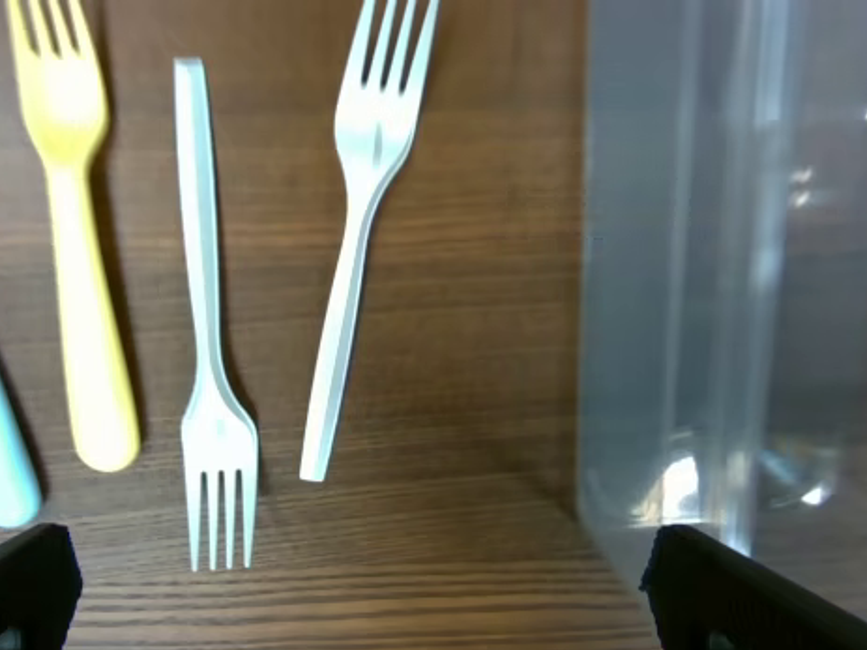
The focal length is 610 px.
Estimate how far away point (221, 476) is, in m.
0.225
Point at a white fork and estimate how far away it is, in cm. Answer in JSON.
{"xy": [377, 103], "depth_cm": 19.9}
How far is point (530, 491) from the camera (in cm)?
23.6
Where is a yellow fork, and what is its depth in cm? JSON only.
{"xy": [60, 87], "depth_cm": 19.0}
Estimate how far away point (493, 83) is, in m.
0.204
